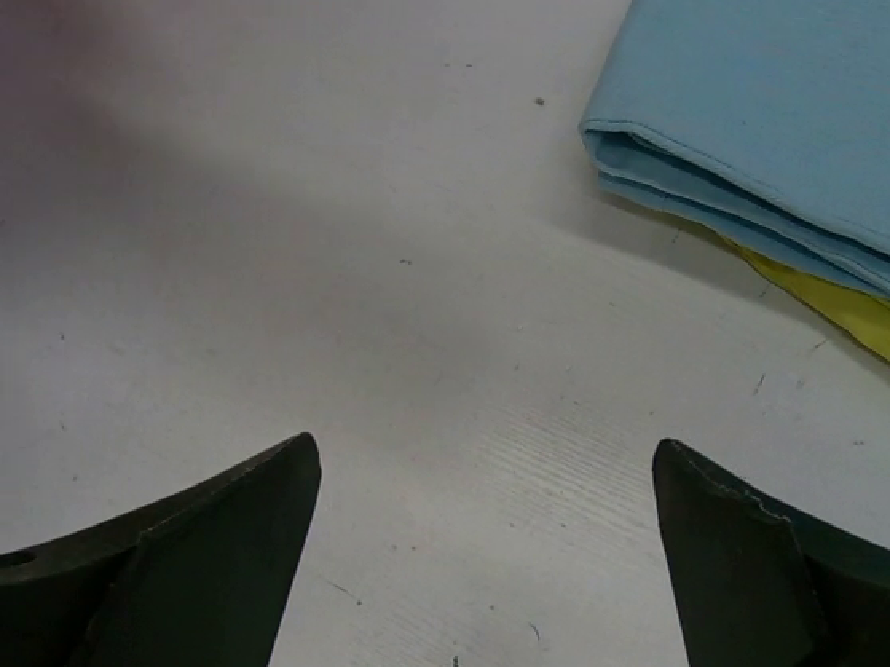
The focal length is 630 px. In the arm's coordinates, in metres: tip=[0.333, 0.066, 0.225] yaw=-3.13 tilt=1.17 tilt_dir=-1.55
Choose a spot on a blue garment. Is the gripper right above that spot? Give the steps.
Blue garment: pixel (838, 131)
Where the gripper would land: (508, 518)
Offset right in the picture ≈ 0.168 m
Offset up in the picture ≈ 0.185 m
Picture right, in the arm's axes = (cos(yaw), sin(yaw)) = (cos(-3.13), sin(-3.13)) = (-1.000, -0.012)
Picture up, in the arm's axes = (-sin(yaw), cos(yaw)) = (0.012, -1.000)
Move = offset right × picture right + offset up × picture up = 0.168 × (-1.000, -0.012) + 0.185 × (0.012, -1.000) = (-0.166, -0.187) m
Target = tip + move = (0.333, 0.066) + (-0.166, -0.187) = (0.167, -0.121) m
Distance to move = √((-0.166)² + (-0.187)²) = 0.250 m
Lined up (within 0.02 m)? 0.250 ≥ 0.02, so no
